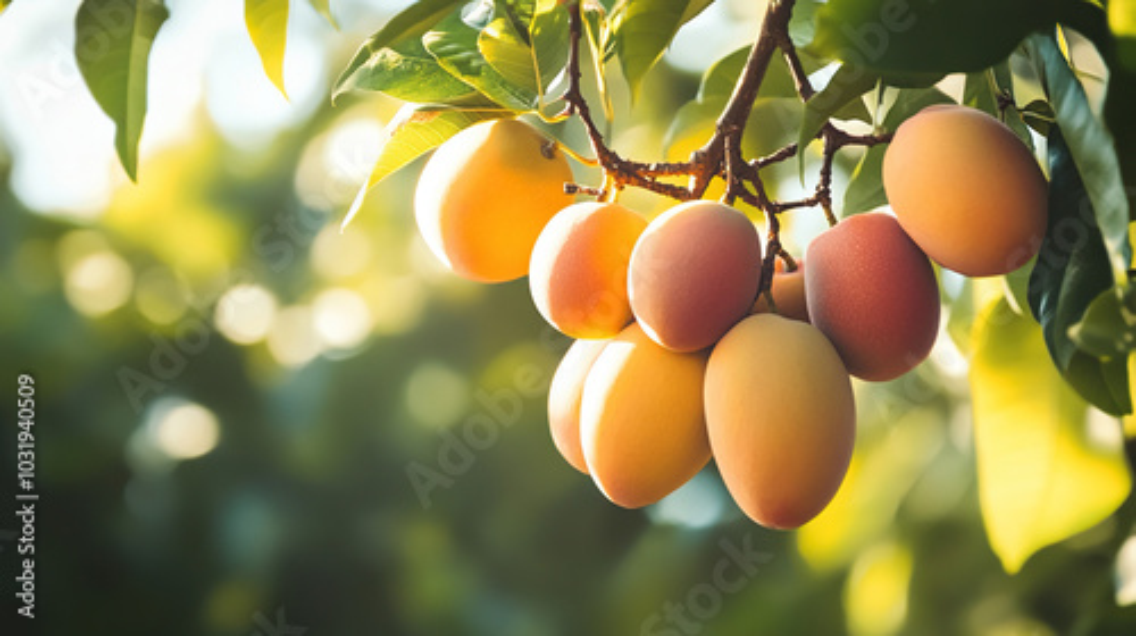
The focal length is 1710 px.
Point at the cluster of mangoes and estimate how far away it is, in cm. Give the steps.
Pixel: (712, 316)
Edge pixels: (435, 253), (1034, 253)
Size in the image = 1034 - 435 = 599 px
Actual size: about 28.6 cm
Depth = focal length * actual size / size in the image = 1710 * 28.6 / 599 = 81.6 cm
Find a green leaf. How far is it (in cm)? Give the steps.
Pixel: (416, 139)
Edge pixels: (344, 219), (500, 110)
Size in the image = sqrt((500 - 344)^2 + (219 - 110)^2) = 190 px
Actual size: about 10.2 cm
Depth = focal length * actual size / size in the image = 1710 * 10.2 / 190 = 91.8 cm
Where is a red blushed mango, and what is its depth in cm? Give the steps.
Pixel: (780, 419)
Edge pixels: (766, 314), (791, 525)
Size in the image = sqrt((791 - 766)^2 + (525 - 314)^2) = 212 px
Actual size: about 9.8 cm
Depth = focal length * actual size / size in the image = 1710 * 9.8 / 212 = 79.0 cm
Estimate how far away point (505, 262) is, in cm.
90.5
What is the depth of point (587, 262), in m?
0.828
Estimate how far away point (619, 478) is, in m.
0.822
